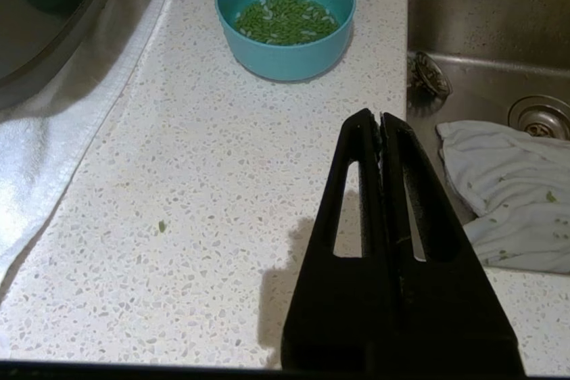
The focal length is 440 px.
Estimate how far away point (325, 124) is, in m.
0.331
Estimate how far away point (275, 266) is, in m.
0.273
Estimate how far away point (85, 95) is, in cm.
32.8
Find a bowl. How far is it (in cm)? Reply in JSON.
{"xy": [285, 13], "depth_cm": 37.6}
